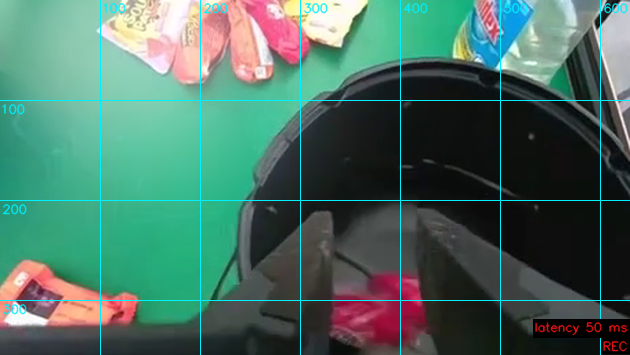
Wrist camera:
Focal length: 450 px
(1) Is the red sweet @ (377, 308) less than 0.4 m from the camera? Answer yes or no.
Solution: yes
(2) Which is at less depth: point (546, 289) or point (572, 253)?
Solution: point (546, 289)
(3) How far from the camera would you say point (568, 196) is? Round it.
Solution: about 0.23 m
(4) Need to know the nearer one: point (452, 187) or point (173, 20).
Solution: point (452, 187)
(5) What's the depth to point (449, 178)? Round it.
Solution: about 0.29 m
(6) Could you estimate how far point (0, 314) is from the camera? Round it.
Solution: about 0.27 m
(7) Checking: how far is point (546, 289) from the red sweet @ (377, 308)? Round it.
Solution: about 0.21 m
